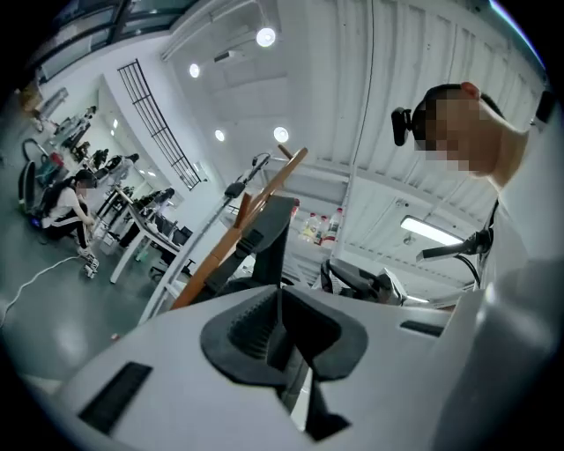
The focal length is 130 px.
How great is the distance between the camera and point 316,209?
984 mm

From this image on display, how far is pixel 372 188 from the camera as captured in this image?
168.1 cm

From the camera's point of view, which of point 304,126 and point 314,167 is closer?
point 314,167

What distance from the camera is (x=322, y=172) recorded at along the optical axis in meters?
0.73

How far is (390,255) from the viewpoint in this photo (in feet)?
8.71

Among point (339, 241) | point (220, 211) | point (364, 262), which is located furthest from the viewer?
point (364, 262)

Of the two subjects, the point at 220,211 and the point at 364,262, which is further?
the point at 364,262

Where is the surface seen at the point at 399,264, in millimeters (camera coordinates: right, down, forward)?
(2979, 1024, 2623)

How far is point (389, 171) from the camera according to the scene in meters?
1.34

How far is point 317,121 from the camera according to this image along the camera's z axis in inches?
50.87

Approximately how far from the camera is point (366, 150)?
1.31m

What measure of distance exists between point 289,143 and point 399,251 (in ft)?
10.40

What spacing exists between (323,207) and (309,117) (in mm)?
1186

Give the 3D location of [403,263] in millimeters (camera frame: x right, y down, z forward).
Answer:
(3090, 1009, 2603)

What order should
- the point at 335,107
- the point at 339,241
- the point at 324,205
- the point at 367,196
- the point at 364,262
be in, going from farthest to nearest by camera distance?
the point at 364,262, the point at 367,196, the point at 335,107, the point at 324,205, the point at 339,241

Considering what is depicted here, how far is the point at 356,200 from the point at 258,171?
178.5 centimetres

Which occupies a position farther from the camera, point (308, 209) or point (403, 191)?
point (403, 191)

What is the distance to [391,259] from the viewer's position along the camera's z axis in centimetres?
272.4

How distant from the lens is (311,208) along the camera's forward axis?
3.295 feet

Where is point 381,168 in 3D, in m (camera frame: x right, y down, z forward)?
(1.264, -0.706, 1.382)

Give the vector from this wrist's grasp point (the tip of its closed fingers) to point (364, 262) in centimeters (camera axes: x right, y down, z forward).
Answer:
(223.4, 97.3, 307.6)

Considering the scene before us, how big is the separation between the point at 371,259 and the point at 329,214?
279.6 centimetres

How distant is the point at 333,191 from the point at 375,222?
196.7 centimetres

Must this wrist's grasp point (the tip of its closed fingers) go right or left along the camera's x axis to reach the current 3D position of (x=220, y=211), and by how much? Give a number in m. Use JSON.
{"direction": "left", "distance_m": 0.315}

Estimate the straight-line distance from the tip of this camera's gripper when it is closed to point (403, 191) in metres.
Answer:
1.93

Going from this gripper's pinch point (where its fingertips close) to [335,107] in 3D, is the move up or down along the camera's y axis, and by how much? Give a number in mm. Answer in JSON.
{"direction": "up", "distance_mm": 1290}

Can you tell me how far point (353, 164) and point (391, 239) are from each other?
72.25 inches
